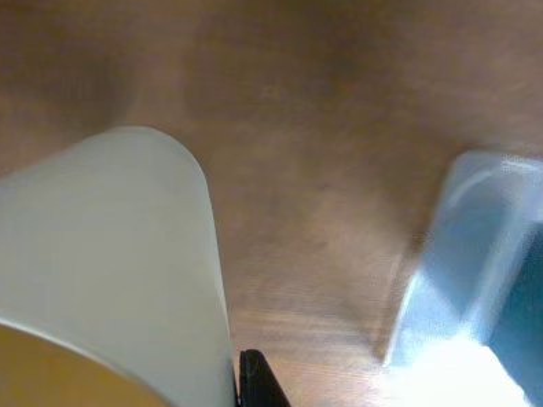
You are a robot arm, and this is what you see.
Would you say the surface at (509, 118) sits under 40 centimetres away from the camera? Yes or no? Yes.
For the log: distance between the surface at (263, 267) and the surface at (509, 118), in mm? About 175 millimetres apart.
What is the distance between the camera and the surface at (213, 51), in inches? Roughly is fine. Somewhere near 10 inches.
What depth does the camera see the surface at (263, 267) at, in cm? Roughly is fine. Looks like 29 centimetres.
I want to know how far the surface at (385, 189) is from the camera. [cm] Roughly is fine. Maybe 29 centimetres.
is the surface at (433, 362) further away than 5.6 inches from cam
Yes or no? Yes.
